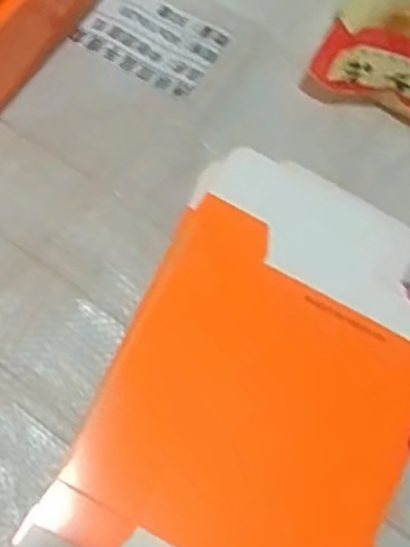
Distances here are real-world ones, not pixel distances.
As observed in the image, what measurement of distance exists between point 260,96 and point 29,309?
0.205 meters

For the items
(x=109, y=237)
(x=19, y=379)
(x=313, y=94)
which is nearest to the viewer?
(x=19, y=379)

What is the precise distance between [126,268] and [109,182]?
57mm

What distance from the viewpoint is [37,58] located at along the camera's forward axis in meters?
0.493

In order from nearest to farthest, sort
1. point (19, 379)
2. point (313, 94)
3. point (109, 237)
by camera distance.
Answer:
point (19, 379)
point (109, 237)
point (313, 94)

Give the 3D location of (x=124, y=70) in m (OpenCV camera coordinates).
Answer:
(-0.053, -0.134, 0.494)

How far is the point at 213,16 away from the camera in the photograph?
52.2cm

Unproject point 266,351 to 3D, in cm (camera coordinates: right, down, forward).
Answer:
(3.1, 4.1, 41.1)

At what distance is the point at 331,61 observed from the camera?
1.653 feet

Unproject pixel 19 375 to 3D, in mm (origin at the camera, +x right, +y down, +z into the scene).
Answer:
(-102, 56, 410)

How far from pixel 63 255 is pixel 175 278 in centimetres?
7.3

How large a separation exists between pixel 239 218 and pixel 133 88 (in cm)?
13.2

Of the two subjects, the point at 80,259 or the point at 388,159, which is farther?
the point at 388,159

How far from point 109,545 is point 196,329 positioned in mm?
117

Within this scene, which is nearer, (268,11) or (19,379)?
(19,379)

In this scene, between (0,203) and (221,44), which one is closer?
(0,203)

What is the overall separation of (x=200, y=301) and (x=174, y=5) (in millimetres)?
230

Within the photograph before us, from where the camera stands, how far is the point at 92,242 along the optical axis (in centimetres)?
44.7

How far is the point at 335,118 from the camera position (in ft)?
1.652

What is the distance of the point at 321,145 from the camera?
50.2 centimetres

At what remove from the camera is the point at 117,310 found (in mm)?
437

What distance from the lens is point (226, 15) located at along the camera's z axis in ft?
1.716

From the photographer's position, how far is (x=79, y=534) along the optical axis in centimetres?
36.1
